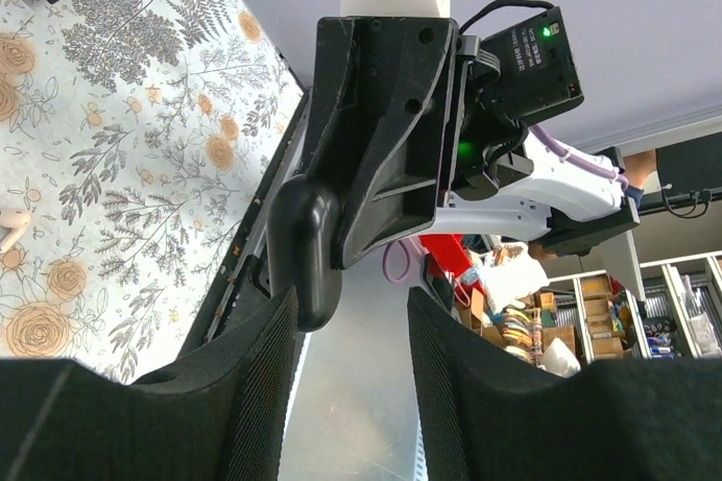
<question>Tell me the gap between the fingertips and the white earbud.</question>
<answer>Approximately 0.282 meters.</answer>
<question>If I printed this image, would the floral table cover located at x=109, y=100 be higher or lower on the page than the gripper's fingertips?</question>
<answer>Higher.</answer>
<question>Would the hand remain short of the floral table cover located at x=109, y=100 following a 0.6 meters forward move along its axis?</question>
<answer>No.</answer>
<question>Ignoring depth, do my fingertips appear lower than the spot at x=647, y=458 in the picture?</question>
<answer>No.</answer>
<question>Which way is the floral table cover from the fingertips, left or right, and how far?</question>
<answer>0.221 meters to the left.</answer>
